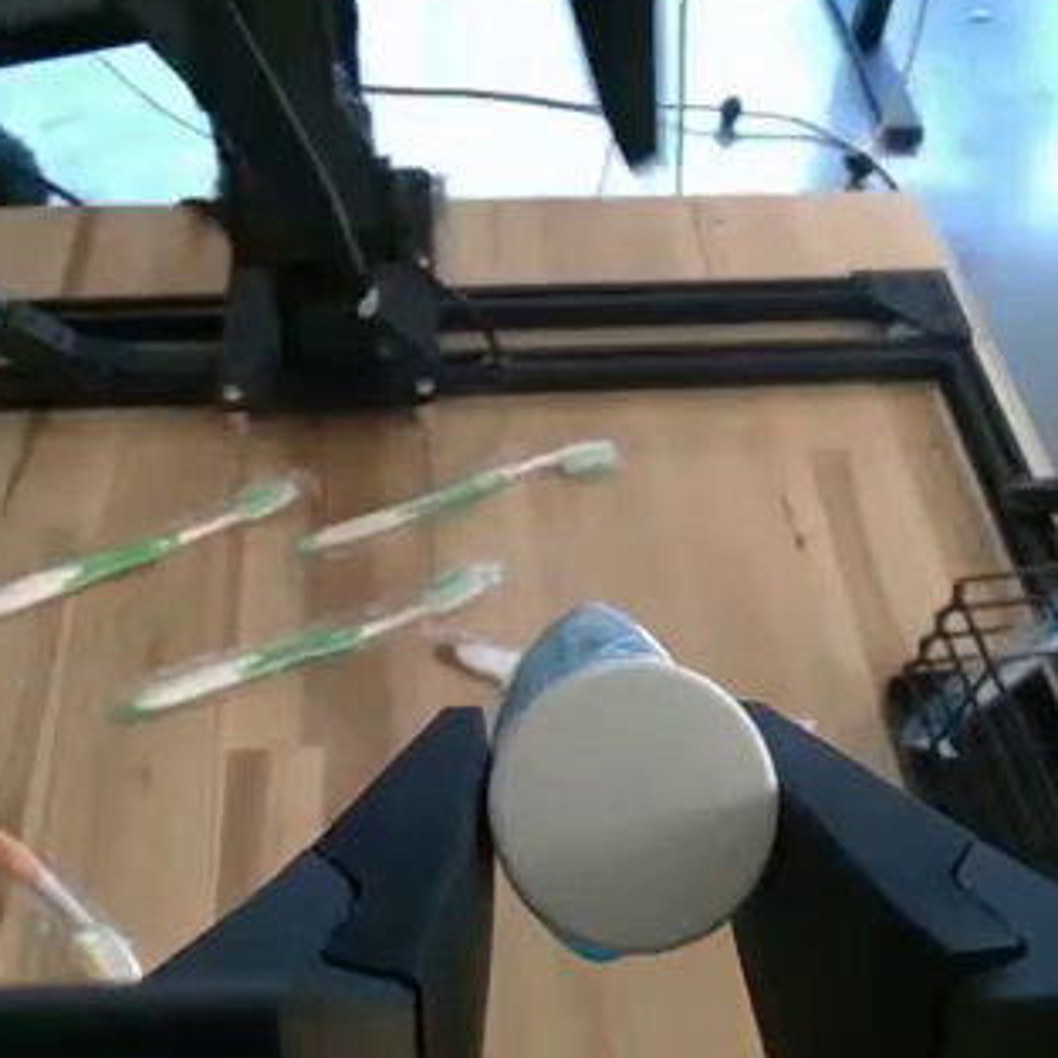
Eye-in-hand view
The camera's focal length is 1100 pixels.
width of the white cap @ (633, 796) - 22 millimetres
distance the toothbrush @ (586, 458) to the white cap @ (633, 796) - 540 millimetres
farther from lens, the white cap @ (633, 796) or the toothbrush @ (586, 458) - the toothbrush
